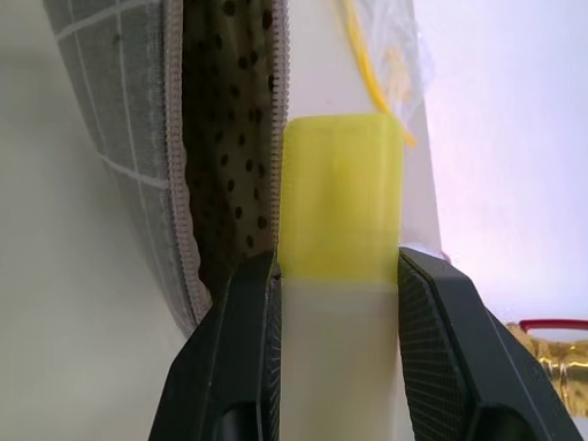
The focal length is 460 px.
For this image, determine the depth of the point at (303,270). Tell me briefly.
Answer:
That's 93 millimetres.
How far off is the highlighter near (341,198) from the point at (587,270)? Tell me briefly.
Answer:
Best guess: 699 millimetres.
I want to know how far the point at (401,258) is from the camera. Tell me briefly.
Answer:
Estimated at 93 millimetres.
How far away does the point at (269,352) sit from the point where this was shot? Tell me briefly.
Answer:
The point at (269,352) sits about 67 millimetres away.
From this vantage point, how far off is the highlighter near (341,198)? Tell me briefly.
Answer:
92 millimetres from the camera.
Report the point-to-point distance between the point at (557,432) and the point at (498,143). Tell me briefly.
Answer:
Around 684 millimetres, point to point.
